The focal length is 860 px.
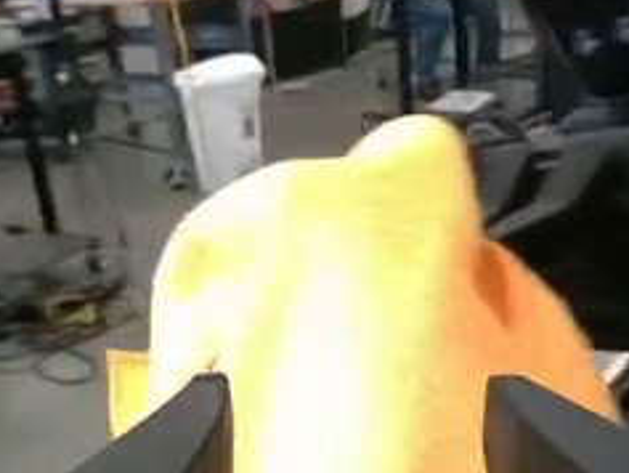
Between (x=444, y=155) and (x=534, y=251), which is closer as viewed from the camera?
(x=444, y=155)

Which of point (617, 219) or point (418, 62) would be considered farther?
point (418, 62)

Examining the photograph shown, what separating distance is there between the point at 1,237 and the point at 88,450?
1639 millimetres

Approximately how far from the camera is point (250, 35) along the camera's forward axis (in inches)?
197.63

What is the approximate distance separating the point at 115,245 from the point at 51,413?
3.819 ft

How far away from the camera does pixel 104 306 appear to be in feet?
10.459

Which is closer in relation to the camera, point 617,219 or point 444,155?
point 444,155

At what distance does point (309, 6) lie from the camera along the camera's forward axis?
5.150 meters

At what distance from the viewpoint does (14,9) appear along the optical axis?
329.6 centimetres

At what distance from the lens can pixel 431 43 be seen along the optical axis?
508.3 cm

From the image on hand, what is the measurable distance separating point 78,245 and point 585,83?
11.233 ft

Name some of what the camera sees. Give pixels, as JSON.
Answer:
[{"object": "orange towel", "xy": [341, 349]}]

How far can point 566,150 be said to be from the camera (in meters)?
0.235

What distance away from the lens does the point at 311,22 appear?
16.968 ft

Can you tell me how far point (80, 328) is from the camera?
9.989 feet

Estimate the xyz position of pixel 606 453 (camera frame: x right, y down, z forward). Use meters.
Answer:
(0.028, 0.021, 0.082)

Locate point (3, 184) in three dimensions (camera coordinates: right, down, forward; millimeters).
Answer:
(-1595, -265, 4365)

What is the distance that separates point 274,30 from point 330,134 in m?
0.760
